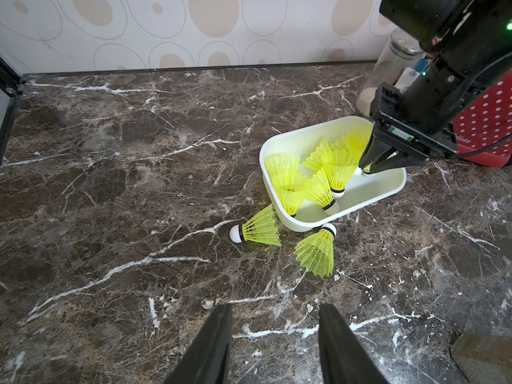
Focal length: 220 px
**tcp to the shuttlecock located at (261,231) along the approach axis, how far
I need it in inches.**
approx. 7.8 inches

**For the next grasp on the shuttlecock located at (261,231), shift left or shift right?**
left

**Which way is the marble, left or right of the gripper jaws?**
left

